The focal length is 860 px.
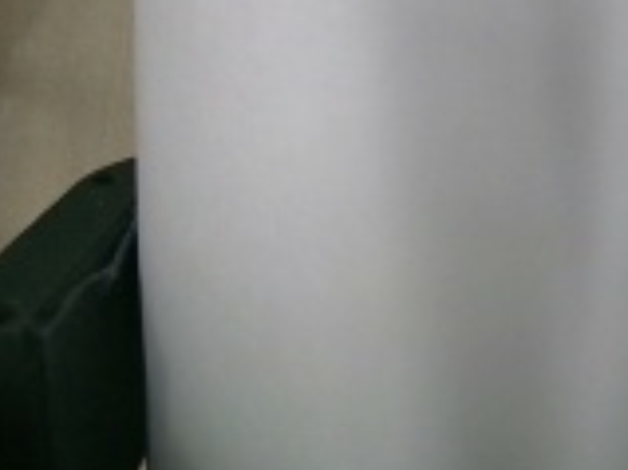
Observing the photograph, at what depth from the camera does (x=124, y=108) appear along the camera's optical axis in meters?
0.170

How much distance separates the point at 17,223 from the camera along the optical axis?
17.2cm

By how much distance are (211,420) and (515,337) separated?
23 mm

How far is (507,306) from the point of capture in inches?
1.94

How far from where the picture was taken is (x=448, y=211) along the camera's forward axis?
0.048 meters

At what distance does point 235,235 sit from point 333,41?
0.015 m

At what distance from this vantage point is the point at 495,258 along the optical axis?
1.91 inches

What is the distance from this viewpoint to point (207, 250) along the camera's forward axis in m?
0.058

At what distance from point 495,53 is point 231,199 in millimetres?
20

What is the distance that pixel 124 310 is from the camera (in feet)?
0.252

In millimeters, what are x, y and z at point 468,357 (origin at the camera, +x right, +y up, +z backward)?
(9, -7, -51)

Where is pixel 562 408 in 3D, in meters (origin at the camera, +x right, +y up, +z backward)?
(0.015, -0.010, -0.050)

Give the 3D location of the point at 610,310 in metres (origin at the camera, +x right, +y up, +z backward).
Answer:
(0.017, -0.004, -0.048)

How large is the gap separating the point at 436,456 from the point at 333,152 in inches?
0.76

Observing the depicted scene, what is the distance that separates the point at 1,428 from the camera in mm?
67

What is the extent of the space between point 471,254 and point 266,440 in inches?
0.76

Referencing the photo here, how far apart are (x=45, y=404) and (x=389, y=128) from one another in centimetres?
3.4

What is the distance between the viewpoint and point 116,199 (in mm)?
85
